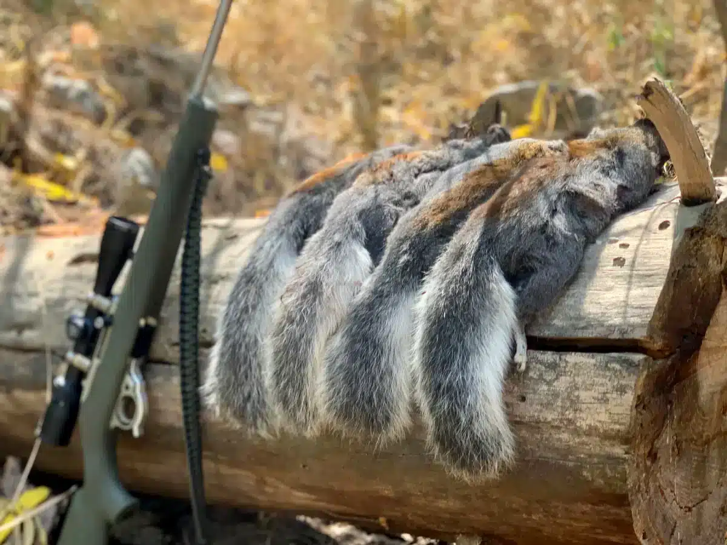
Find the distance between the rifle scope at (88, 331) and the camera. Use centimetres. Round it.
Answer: ~121 centimetres
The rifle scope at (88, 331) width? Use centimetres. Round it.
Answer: ~4 centimetres
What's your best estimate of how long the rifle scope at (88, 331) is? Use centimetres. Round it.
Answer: ~28 centimetres
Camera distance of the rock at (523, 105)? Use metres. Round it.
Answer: ~1.97 metres
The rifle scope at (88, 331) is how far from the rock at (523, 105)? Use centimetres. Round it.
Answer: ~106 centimetres
